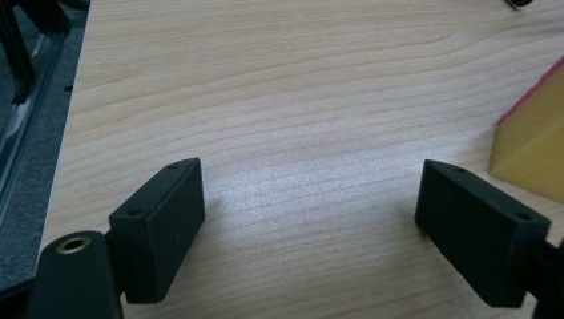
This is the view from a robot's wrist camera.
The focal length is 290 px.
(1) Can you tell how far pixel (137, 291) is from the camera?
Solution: The depth is 0.064 m.
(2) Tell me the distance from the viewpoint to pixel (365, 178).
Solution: It's 0.111 m away.
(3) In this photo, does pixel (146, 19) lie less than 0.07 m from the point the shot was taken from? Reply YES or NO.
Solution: NO
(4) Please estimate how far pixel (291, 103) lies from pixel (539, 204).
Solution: Best guess: 0.102 m.
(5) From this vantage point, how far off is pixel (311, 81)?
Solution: The depth is 0.135 m.
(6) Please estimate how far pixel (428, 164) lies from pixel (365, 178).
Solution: Around 0.030 m, point to point.
